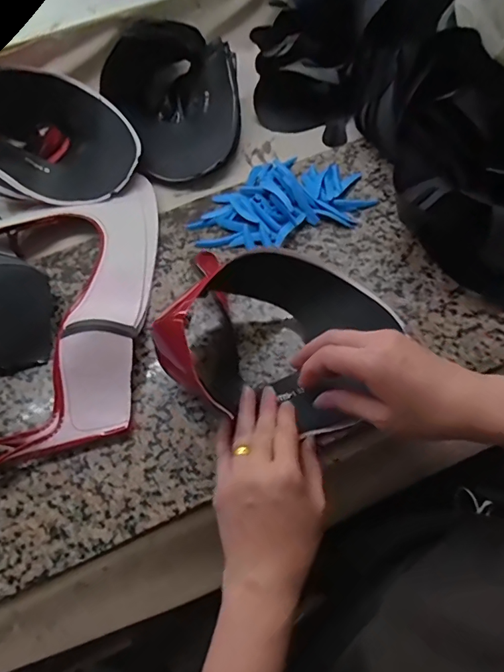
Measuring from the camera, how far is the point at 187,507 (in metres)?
0.38

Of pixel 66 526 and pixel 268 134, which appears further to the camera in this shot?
pixel 268 134

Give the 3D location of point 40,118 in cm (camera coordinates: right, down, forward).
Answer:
(-30.4, -31.3, 64.3)

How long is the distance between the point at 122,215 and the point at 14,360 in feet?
0.68

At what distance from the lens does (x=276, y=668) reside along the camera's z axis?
29.4cm

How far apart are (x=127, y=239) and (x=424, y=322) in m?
0.34

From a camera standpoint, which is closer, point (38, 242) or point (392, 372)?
point (392, 372)

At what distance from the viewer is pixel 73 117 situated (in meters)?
0.63

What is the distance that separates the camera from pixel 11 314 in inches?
17.68

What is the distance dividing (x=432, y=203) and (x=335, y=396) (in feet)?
0.80

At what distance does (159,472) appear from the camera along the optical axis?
1.293 ft

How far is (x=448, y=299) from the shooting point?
1.492 feet

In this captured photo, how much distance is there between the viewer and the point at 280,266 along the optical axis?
1.465 ft

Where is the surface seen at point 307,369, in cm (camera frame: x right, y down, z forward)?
(4.5, 2.7, 35.9)

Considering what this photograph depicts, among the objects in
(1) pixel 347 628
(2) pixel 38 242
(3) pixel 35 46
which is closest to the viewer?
(1) pixel 347 628

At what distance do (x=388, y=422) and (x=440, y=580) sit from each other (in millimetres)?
105

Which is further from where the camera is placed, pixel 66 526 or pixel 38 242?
pixel 38 242

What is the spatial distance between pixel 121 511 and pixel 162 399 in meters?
0.10

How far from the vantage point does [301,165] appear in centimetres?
57.0

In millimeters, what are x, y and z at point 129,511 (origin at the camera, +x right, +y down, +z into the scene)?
(-104, 150, 380)

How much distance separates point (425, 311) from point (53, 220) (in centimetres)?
43.8

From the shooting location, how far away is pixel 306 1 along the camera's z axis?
0.63 m

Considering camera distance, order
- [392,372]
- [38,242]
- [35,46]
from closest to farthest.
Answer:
1. [392,372]
2. [38,242]
3. [35,46]
